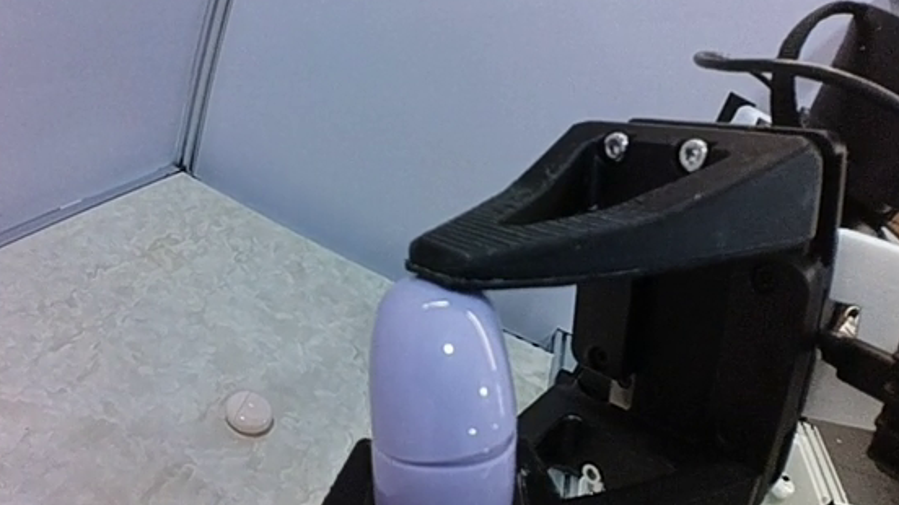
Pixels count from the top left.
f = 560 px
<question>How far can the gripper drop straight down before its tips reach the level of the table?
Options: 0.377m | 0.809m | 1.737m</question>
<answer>0.377m</answer>
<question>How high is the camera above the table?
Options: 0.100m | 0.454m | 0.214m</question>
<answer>0.454m</answer>
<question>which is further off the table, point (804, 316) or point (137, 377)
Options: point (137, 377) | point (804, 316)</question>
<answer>point (804, 316)</answer>
